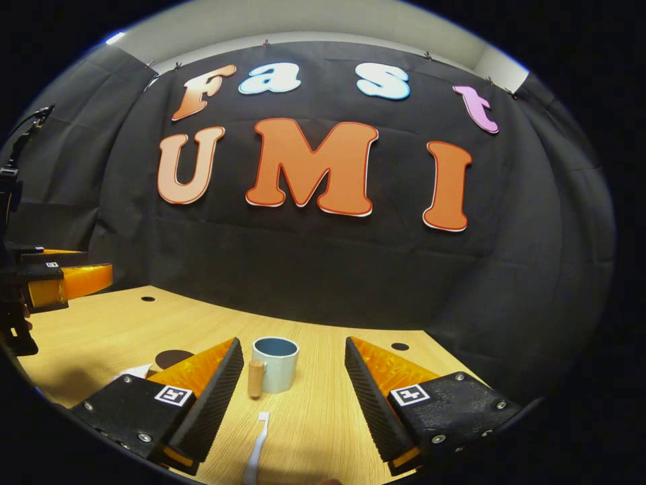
Please tell me the depth of point <360, 294> as seen from the camera. I need it in inches. Roughly is fine.
=> 24 in
Please tell me the depth of point <257, 111> as seen from the camera. I need it in inches. Roughly is fine.
=> 21 in
Please tell me the depth of point <129, 255> as seen from the camera. I need it in inches. Roughly is fine.
=> 22 in
Please tell me the depth of point <445, 296> as seen from the camera. I need it in inches. Roughly is fine.
=> 24 in
Please tell me the depth of point <453, 268> as seen from the camera. I need it in inches. Roughly is fine.
=> 23 in
